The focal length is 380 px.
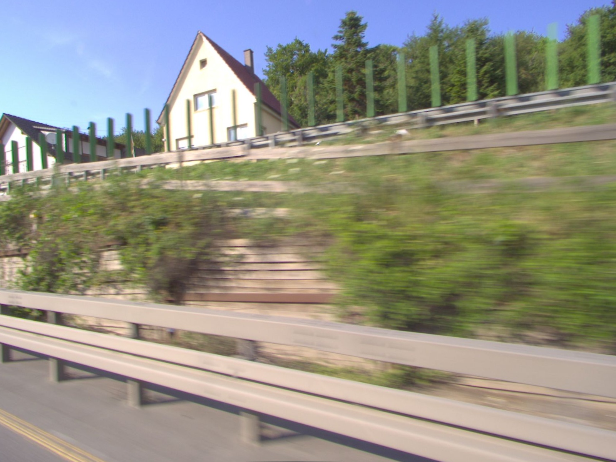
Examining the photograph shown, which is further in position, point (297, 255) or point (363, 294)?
point (297, 255)

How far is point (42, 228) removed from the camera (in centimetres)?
696

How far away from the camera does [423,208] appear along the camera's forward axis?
13.5 feet

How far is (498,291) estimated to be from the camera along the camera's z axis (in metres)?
3.44

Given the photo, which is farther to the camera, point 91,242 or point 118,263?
point 118,263

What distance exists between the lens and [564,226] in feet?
11.1

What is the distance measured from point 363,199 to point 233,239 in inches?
69.1

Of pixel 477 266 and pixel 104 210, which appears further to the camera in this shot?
pixel 104 210

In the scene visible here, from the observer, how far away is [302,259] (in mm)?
4524

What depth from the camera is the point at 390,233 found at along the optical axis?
3950 millimetres

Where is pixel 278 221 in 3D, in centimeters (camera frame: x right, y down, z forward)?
(-37, -11, 480)

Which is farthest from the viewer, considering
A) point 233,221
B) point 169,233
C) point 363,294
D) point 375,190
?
point 169,233

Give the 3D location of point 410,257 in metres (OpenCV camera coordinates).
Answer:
(1.03, 0.26, 3.87)

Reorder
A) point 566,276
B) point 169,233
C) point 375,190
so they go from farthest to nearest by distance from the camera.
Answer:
point 169,233
point 375,190
point 566,276

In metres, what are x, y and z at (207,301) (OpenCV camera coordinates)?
(-1.41, 0.95, 5.23)

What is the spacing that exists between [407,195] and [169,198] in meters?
3.89

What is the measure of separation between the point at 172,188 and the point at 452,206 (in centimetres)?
437

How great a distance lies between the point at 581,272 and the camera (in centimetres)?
308

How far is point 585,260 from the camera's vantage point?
303 cm

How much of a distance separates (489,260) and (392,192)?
1.29 metres

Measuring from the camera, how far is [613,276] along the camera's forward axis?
305 cm

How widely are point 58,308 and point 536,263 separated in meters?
4.69

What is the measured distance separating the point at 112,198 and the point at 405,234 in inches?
190
